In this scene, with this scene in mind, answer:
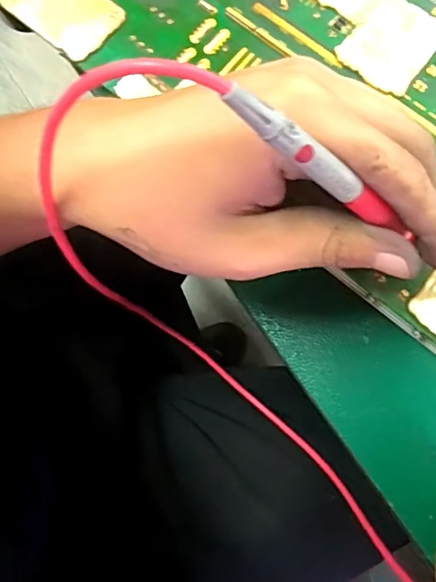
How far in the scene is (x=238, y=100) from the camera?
0.355ft

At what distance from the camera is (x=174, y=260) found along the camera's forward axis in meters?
0.17

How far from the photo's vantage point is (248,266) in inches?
6.39

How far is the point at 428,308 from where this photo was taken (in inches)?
7.71

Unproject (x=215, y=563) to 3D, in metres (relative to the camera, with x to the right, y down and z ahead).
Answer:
(0.004, 0.196, 0.457)

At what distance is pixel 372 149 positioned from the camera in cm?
13.5

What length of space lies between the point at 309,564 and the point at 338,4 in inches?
16.25

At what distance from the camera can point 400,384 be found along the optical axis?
0.25m

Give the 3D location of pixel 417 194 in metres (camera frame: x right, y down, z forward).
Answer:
(0.060, -0.030, 0.144)

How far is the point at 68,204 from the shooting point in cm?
16.9

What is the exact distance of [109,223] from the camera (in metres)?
0.16

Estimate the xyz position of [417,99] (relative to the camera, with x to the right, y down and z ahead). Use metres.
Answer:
(0.088, -0.085, 0.201)

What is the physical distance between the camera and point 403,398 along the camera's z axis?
0.823 ft

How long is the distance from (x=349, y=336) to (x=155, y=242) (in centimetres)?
12.9
